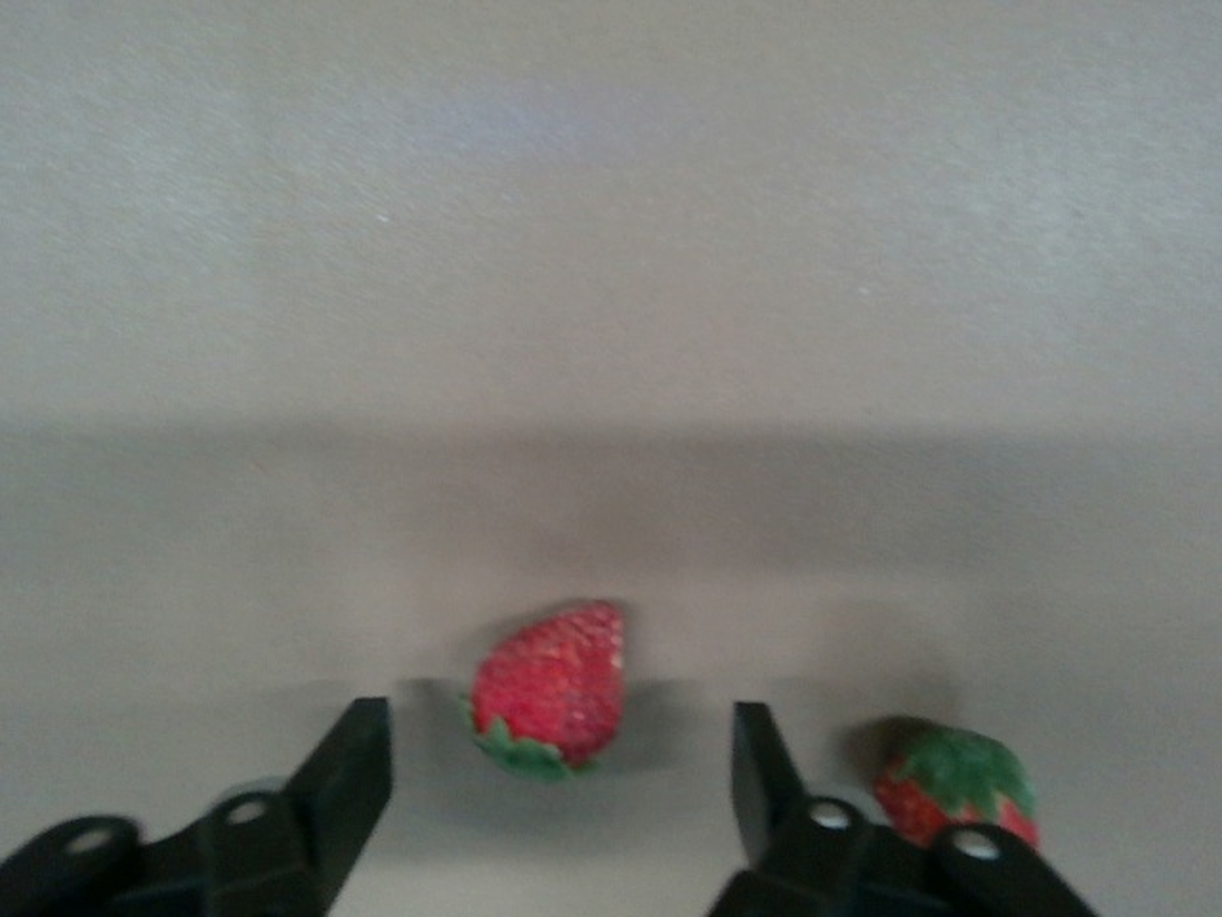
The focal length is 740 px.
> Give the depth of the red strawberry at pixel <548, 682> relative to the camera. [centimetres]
14
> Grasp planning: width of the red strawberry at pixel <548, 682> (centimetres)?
3
